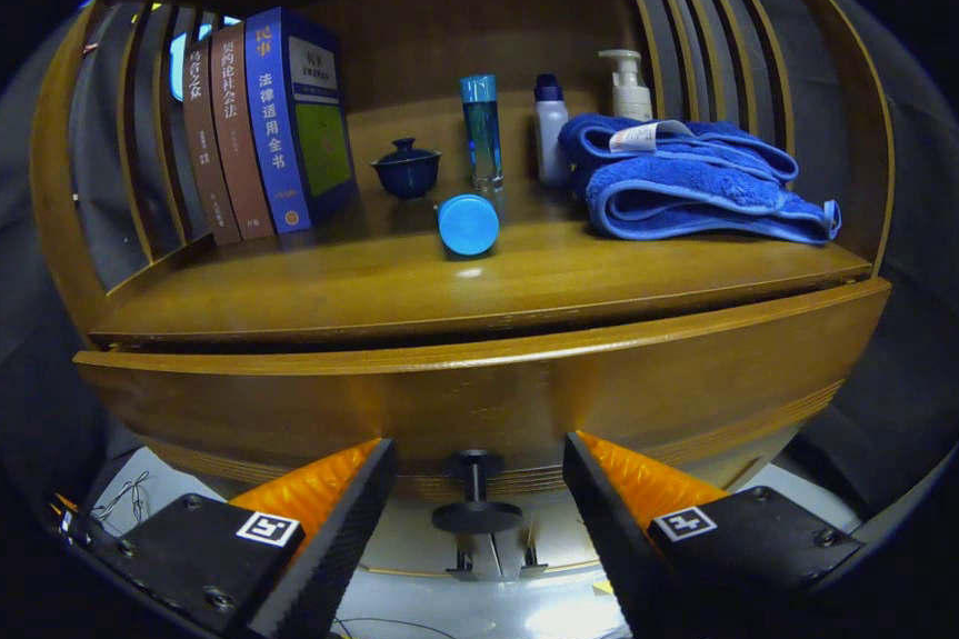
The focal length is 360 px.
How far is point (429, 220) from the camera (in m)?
0.269
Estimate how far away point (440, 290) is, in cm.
15.5
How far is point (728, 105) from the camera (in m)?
0.228
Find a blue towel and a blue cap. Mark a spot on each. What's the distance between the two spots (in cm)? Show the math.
Blue towel: at (693, 188), depth ≈ 16.0 cm
Blue cap: at (466, 212), depth ≈ 18.1 cm
Gap in the image plane ≈ 12.1 cm
Depth gap = 18.1 - 16.0 = 2.1 cm
Straight-line distance = sqrt(gap in the image plane^2 + depth gap^2) = sqrt(12.1^2 + 2.1^2) = 12.3 cm
